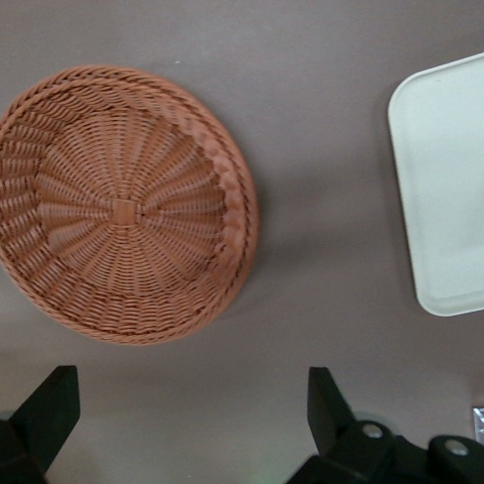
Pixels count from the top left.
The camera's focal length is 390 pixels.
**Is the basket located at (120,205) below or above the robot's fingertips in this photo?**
Above.

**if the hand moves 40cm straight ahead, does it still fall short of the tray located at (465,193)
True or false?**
False.

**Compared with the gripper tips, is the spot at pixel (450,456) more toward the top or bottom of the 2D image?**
Bottom.

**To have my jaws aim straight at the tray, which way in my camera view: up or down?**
Up.

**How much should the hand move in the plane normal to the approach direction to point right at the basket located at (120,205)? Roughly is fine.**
Left 10cm; up 5cm.

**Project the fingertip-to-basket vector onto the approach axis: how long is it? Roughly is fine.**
29cm.

